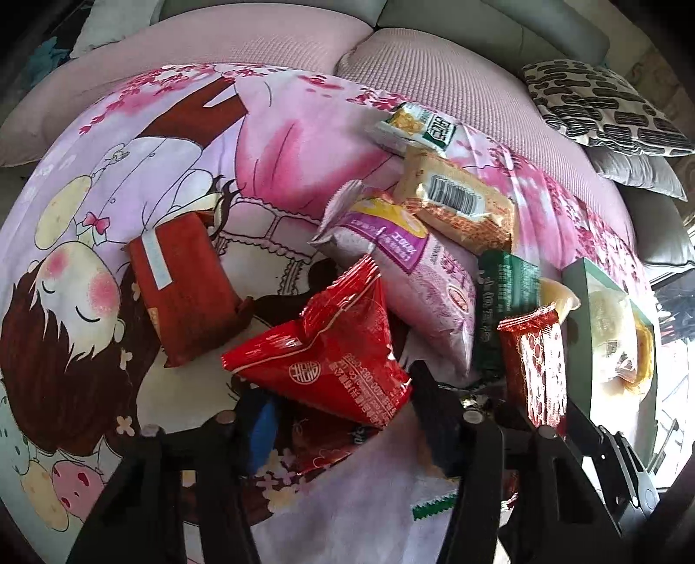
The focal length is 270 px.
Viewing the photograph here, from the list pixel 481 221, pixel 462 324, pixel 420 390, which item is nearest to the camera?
pixel 420 390

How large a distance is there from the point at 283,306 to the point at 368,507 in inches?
4.62

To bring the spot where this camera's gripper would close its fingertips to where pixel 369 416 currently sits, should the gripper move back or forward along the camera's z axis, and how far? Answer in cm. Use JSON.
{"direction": "back", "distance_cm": 5.1}

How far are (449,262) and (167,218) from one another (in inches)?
6.35

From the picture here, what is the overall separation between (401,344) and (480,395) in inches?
2.08

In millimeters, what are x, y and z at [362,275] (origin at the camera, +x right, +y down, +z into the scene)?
(6, -9, 100)

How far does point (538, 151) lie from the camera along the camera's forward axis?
27.4 cm

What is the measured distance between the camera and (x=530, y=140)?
275 millimetres

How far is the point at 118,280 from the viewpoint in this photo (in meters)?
0.114

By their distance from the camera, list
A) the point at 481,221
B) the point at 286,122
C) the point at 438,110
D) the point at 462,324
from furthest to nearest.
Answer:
the point at 438,110, the point at 286,122, the point at 481,221, the point at 462,324

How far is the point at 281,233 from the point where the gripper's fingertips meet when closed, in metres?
0.081

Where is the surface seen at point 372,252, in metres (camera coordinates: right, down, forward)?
(0.011, -0.019, 0.108)

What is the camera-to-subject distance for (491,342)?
0.133m

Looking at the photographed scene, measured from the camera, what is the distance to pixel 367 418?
3.14 inches

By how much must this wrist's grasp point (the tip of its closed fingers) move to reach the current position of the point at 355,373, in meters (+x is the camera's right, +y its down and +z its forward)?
(0.003, -0.011, -0.049)

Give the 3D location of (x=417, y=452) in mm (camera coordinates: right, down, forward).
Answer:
(38, 83, 124)

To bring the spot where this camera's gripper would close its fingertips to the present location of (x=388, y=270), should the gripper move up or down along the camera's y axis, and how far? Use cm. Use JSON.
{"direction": "up", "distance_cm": 4.7}

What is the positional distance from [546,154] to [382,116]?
0.945 feet

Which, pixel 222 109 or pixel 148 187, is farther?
pixel 222 109

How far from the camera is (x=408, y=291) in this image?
0.113 m

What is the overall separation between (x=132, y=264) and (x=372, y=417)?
0.414 ft

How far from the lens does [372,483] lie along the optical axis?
0.114 m

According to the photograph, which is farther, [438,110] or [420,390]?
[438,110]

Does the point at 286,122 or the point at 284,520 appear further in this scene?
the point at 286,122

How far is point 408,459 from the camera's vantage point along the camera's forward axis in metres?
0.122

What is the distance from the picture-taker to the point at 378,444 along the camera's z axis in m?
0.122

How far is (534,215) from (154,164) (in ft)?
1.076
